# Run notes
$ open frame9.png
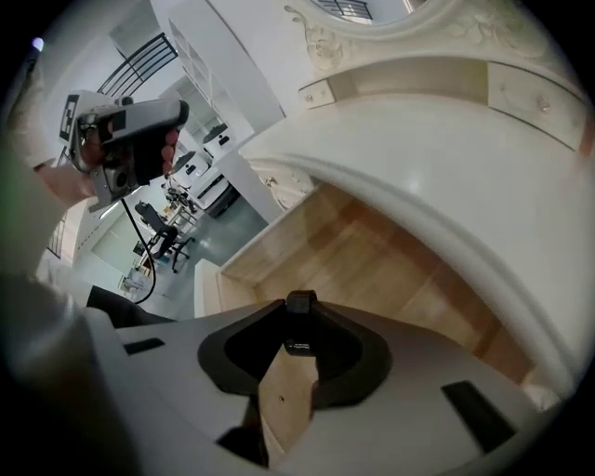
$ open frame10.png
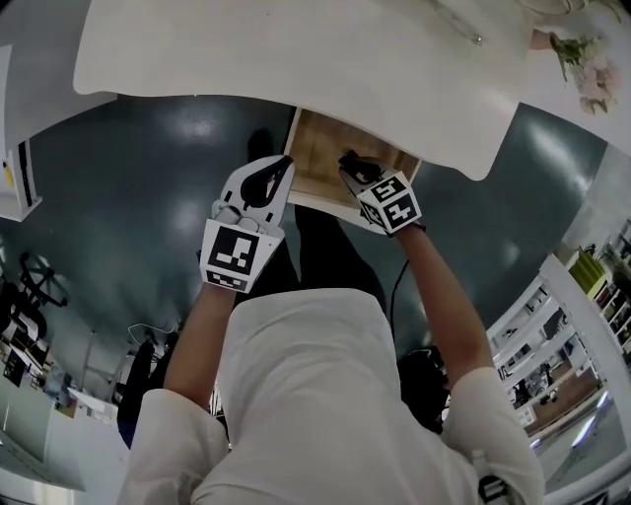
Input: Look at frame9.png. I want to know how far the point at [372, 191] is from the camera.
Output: 0.087m
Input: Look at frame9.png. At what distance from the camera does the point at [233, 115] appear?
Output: 1.023m
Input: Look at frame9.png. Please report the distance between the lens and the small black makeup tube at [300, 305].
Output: 0.098m
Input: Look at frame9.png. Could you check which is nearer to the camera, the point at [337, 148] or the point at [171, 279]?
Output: the point at [337, 148]
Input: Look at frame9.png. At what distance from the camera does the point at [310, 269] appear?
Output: 0.217m
